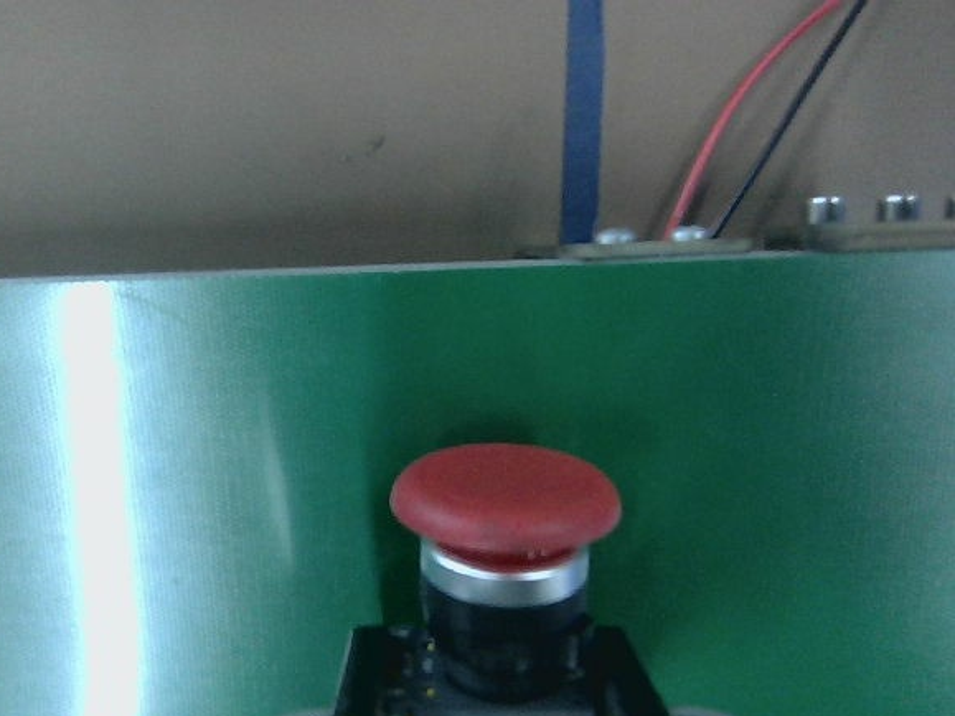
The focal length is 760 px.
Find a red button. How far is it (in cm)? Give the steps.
Pixel: (505, 507)
Opposite edges: (391, 507), (619, 507)
Apparent size = 619 − 391 = 228 px
Real size ≈ 4.1 cm
Depth = focal length × real size / apparent size = 760 × 4.1 / 228 = 13.7 cm
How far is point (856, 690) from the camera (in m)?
0.164
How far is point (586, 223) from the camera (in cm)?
21.0
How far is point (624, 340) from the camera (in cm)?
14.9
